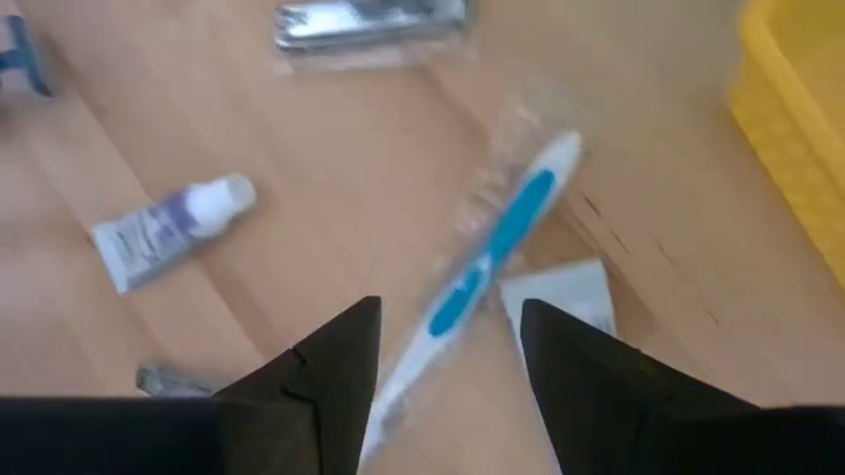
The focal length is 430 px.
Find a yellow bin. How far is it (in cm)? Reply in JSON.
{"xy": [799, 119], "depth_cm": 10.1}
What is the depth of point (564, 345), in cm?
8.0
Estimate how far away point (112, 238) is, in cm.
20.9
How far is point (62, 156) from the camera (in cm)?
22.4
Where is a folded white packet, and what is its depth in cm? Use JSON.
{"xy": [561, 293], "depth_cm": 15.2}
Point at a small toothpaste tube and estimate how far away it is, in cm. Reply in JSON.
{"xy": [173, 227], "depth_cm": 18.6}
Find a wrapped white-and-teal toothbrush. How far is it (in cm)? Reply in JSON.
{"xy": [491, 257], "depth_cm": 15.6}
